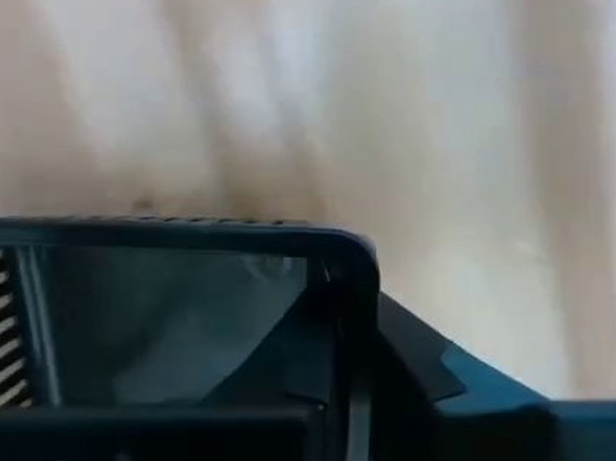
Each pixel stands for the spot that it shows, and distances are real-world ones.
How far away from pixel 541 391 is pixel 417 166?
7.8 centimetres

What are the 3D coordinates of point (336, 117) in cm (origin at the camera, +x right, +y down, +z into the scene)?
(0.7, -2.9, 12.5)

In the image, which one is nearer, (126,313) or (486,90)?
(486,90)

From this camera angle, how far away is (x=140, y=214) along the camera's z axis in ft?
0.45

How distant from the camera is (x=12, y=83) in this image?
12.9 centimetres

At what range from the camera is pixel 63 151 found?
0.439ft

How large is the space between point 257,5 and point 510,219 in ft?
0.28

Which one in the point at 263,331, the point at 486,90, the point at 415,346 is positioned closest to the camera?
the point at 415,346

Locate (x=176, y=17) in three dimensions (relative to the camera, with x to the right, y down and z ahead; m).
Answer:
(-0.033, -0.054, 0.121)

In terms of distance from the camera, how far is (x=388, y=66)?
0.12m

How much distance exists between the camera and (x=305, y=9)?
11.8 cm

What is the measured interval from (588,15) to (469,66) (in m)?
0.03

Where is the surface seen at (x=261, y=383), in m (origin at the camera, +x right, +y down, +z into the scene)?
(-0.006, 0.020, 0.063)

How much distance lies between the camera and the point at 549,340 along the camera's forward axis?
138 millimetres

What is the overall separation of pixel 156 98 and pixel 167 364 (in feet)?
0.26

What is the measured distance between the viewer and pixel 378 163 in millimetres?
128

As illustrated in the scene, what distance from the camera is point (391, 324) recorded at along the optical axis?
0.08 meters

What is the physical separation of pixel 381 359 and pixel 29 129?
0.375ft

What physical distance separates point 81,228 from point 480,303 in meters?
0.10

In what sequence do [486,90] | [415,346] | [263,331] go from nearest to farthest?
[415,346], [486,90], [263,331]

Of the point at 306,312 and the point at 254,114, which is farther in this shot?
the point at 254,114

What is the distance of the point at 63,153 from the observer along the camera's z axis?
13.4 cm

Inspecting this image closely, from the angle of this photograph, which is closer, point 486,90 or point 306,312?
point 306,312
